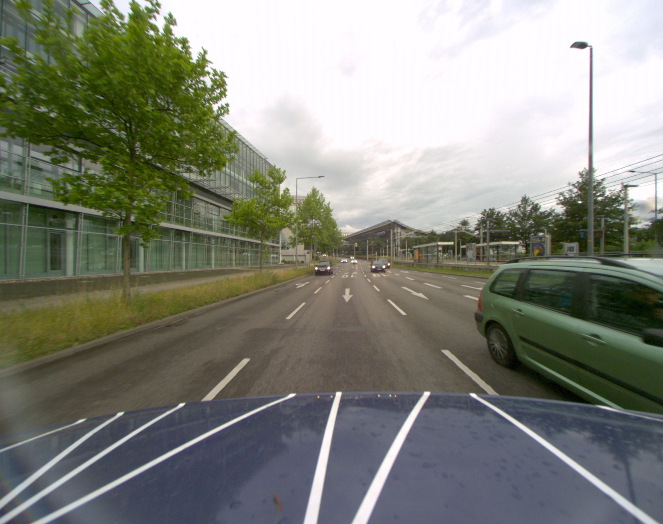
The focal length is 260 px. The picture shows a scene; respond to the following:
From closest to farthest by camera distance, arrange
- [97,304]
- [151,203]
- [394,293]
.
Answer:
1. [97,304]
2. [151,203]
3. [394,293]

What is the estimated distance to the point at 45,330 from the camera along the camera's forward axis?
17.7 ft

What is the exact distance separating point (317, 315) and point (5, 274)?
56.9ft

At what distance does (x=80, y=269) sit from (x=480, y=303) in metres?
21.7

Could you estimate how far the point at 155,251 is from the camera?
24.1m

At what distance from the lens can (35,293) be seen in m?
11.6

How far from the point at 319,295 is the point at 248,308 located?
418 cm

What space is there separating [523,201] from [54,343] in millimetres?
62201

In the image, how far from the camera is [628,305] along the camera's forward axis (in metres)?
3.16

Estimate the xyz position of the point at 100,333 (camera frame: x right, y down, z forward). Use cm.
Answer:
(-510, 158, 594)

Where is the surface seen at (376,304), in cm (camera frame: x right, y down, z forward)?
(174, 162, 993)

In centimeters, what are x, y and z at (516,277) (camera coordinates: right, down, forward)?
(253, 20, 348)

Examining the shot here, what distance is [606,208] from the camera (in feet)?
109

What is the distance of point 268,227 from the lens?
2101 centimetres

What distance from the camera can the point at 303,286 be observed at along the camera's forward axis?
1800 centimetres

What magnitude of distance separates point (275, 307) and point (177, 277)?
14411mm

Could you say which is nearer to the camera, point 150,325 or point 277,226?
point 150,325

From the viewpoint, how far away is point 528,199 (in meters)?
48.3

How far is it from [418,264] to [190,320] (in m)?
37.6

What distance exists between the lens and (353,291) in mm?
14014

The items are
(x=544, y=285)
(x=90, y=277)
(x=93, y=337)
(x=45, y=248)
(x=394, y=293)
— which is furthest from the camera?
(x=90, y=277)

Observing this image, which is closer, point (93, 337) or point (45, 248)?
point (93, 337)
